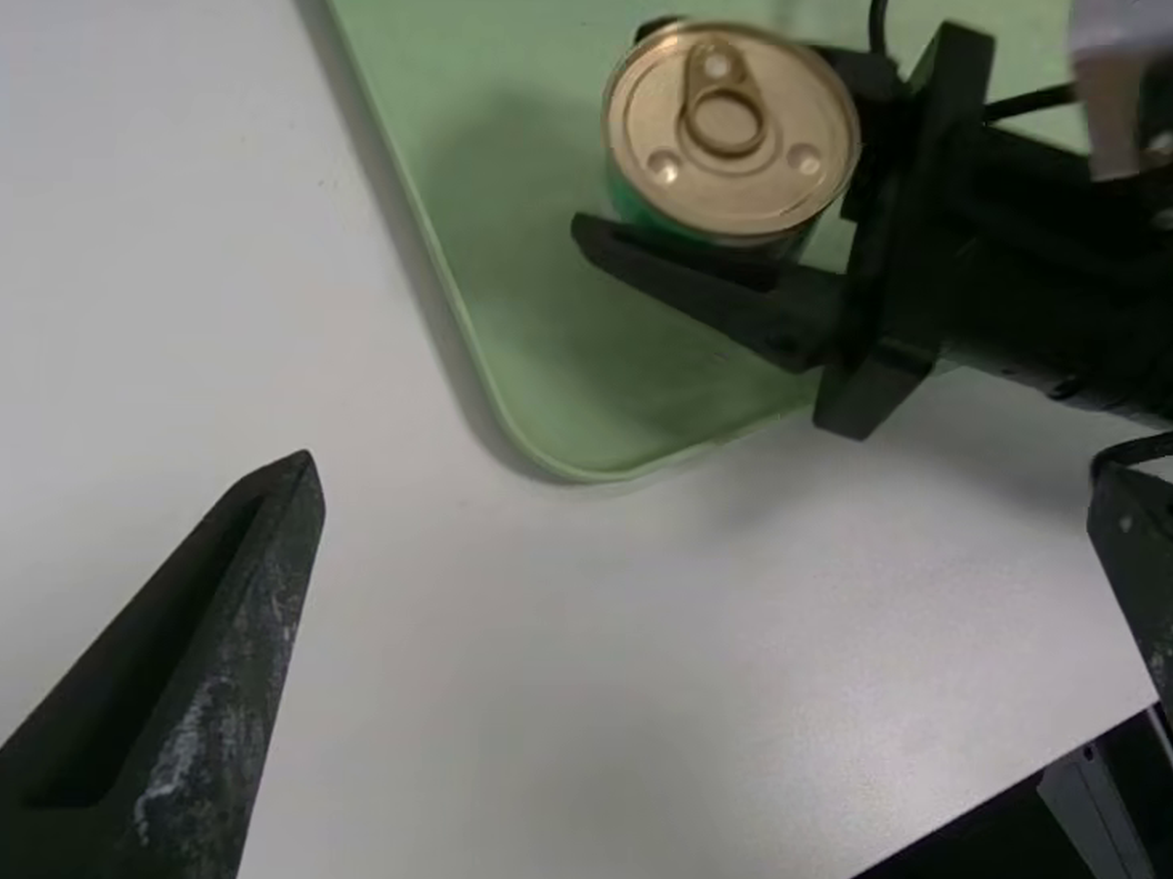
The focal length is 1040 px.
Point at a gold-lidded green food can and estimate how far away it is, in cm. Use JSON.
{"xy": [730, 133], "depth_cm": 26.9}
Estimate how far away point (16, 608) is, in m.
0.271
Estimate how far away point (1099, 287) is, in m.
0.253
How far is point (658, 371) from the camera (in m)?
0.335
